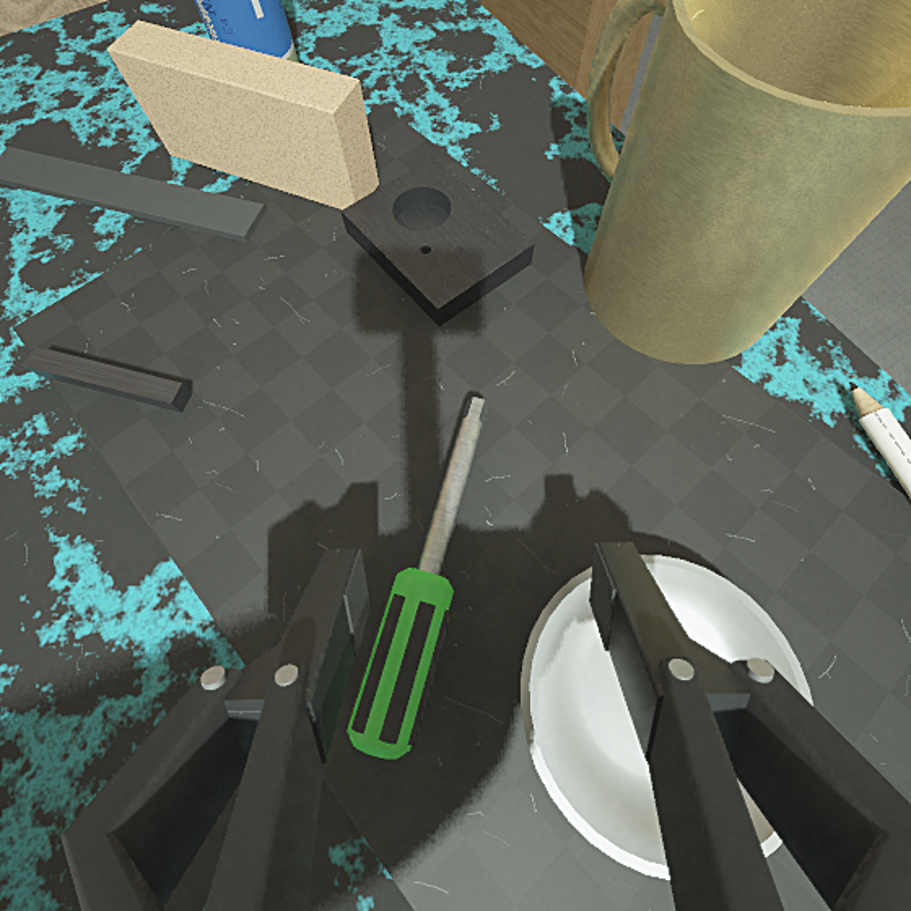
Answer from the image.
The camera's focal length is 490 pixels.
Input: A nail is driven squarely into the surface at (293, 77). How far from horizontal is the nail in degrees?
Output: 90 degrees
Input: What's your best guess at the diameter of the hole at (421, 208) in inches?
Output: 1 inch
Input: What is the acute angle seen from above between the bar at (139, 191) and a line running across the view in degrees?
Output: 17 degrees
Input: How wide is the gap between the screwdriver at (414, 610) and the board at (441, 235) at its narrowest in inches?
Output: 2 inches
